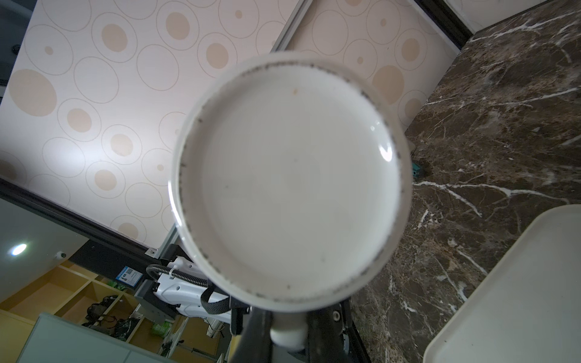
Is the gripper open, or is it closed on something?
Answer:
Closed on something
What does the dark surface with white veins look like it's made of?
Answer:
It looks like marble or a marble-patterned material.
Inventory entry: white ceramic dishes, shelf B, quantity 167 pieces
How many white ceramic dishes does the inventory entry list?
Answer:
167 pieces
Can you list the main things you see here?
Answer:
I can see a round white dish with a speckled rim, a dark marbled surface, part of a pale rounded object, panels with a circle pattern, a white robot arm, wooden shelves and a ceiling light.
